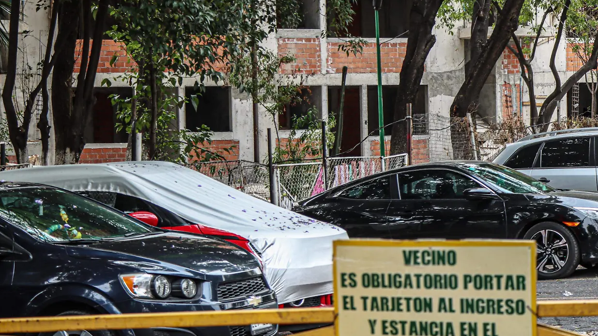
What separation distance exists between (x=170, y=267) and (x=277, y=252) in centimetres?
172

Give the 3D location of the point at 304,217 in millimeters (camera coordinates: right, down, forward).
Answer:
(57, 523, 9778)

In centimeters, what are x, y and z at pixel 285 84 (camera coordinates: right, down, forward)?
(-35, -225, 2490)

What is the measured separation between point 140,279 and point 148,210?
2681 millimetres

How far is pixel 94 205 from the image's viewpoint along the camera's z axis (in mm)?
7960

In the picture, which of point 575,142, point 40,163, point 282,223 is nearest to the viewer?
point 282,223

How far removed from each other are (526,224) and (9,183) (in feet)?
21.5

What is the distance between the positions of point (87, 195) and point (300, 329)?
8.24 feet

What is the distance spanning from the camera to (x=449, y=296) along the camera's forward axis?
3.38 meters

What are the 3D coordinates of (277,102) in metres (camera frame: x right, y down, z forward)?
(-0.48, -1.46, 20.76)

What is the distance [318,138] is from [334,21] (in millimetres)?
3903

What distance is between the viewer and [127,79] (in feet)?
53.6

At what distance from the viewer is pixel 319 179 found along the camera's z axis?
51.4 ft

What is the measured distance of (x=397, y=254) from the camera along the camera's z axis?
11.2 ft

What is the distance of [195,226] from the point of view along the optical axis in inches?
350

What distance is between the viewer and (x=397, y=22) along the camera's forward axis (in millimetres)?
29423

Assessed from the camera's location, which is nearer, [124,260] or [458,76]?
[124,260]

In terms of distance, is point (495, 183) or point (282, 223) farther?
point (495, 183)

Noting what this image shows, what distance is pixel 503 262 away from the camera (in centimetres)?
330

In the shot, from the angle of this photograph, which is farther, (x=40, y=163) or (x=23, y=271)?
(x=40, y=163)

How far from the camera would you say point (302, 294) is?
836 cm

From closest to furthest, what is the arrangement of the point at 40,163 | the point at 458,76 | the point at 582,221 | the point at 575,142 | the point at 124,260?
the point at 124,260 < the point at 582,221 < the point at 575,142 < the point at 40,163 < the point at 458,76

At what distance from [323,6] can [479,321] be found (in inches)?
856
